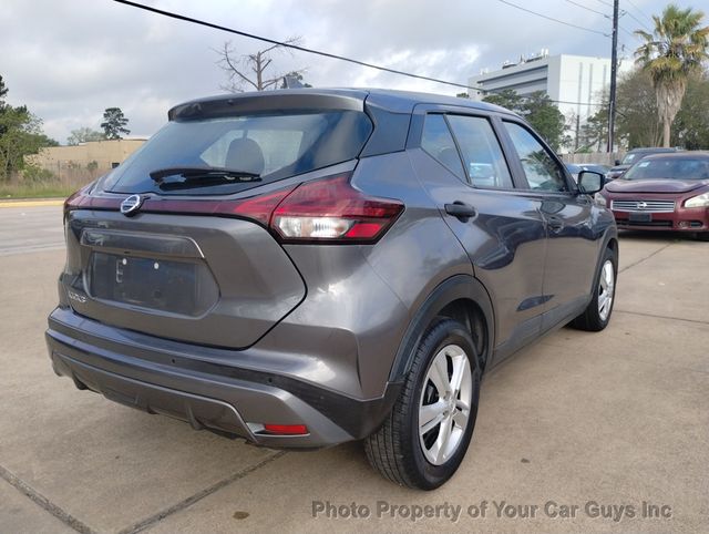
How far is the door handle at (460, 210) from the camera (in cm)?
215.0
